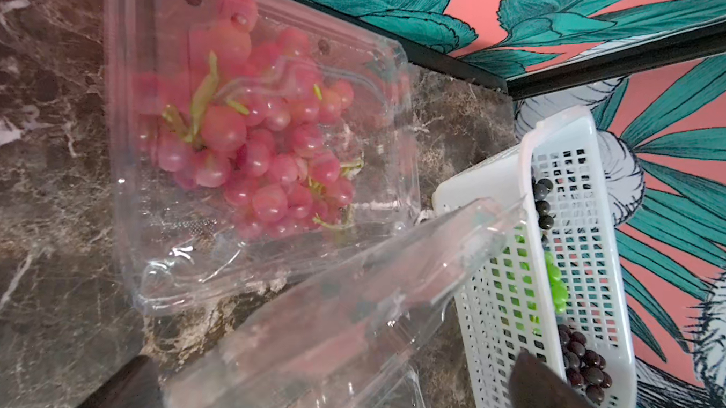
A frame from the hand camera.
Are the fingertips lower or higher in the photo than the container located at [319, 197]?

lower

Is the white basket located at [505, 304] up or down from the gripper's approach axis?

down

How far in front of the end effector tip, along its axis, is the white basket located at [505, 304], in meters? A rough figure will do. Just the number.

0.17

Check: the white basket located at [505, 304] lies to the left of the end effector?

no

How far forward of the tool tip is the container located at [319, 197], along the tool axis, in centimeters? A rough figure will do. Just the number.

12

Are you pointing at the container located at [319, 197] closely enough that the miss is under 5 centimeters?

yes

